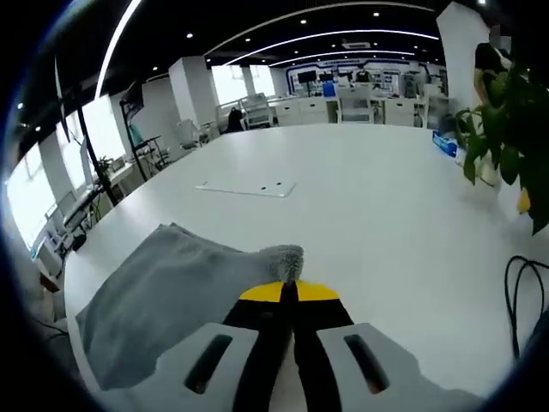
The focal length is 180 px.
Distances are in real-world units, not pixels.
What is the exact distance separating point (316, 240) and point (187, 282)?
18.3 cm

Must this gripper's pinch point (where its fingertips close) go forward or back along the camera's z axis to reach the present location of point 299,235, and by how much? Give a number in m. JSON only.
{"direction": "forward", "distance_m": 0.122}

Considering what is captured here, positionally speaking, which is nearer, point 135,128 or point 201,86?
point 135,128

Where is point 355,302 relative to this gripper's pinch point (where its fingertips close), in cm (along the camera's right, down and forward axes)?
(6.2, 4.8, 2.5)

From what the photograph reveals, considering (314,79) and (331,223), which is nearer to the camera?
(331,223)

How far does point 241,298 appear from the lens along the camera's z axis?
0.276ft

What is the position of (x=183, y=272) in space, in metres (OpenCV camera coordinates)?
(-0.138, 0.099, 0.209)

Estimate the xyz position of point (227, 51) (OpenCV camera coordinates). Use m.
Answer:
(-1.612, -4.344, 3.754)

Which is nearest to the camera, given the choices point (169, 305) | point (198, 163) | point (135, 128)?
point (169, 305)

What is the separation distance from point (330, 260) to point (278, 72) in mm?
7501

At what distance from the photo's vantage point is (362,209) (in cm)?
26.6

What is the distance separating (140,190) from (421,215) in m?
0.913

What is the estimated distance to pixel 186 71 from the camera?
9.907 ft

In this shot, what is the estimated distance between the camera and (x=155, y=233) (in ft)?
0.992

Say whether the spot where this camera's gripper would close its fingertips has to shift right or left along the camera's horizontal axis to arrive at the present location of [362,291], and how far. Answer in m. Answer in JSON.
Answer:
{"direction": "right", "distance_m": 0.072}

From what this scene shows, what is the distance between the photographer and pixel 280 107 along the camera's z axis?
2.495 meters

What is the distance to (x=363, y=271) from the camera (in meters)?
0.181

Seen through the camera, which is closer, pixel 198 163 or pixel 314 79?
pixel 198 163

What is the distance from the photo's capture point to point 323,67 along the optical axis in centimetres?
524.7

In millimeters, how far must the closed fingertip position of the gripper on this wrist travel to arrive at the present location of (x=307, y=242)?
110

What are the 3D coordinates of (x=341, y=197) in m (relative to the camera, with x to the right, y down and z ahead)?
(0.100, -0.005, 0.301)

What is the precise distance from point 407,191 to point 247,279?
0.297m

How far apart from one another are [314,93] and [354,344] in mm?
6217

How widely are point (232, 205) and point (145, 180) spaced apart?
1936mm

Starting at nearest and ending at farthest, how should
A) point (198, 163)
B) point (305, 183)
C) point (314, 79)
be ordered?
point (305, 183) → point (198, 163) → point (314, 79)

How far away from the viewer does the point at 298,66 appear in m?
5.599

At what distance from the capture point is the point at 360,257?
0.198 metres
